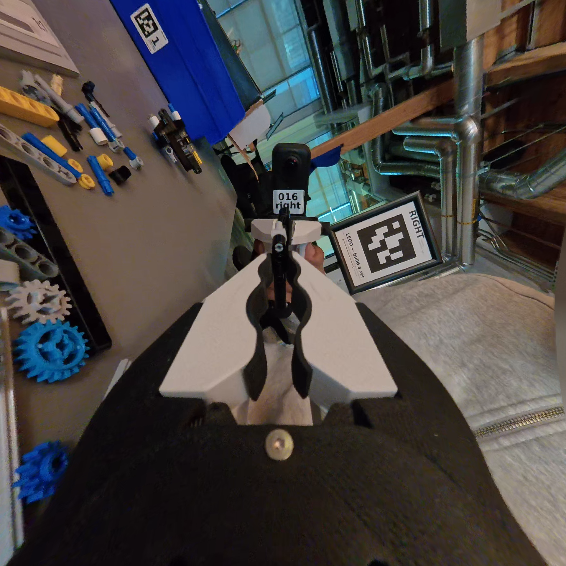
How far off is point (450, 472) from whoever took this picture? 0.05 m.
Find the depth of point (371, 81). 3.78 m.
Find the depth of point (40, 81). 0.13 m.
does point (306, 42) sit closer to the lens than point (436, 110) does No.
